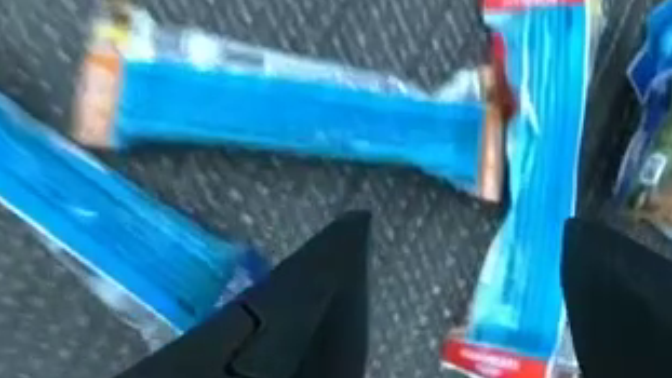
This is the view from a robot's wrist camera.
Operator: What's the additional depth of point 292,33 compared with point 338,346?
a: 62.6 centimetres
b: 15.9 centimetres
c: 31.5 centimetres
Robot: b
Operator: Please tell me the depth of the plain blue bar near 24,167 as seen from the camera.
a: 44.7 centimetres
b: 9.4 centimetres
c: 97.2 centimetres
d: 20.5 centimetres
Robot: d
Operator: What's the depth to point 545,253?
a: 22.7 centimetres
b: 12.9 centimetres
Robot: a
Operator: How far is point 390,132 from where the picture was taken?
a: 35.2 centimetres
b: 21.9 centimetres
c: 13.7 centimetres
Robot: b
